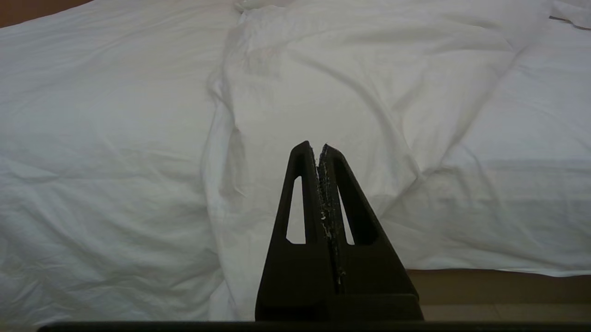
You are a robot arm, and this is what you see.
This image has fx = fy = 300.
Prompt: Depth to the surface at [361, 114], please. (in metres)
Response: About 0.383 m.

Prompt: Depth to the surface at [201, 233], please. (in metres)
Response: About 0.425 m.

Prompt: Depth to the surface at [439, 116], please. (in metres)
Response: About 0.403 m.

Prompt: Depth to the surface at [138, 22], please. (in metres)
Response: About 0.817 m.

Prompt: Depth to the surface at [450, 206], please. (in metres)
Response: About 0.445 m.

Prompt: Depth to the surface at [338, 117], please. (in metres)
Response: About 0.379 m.

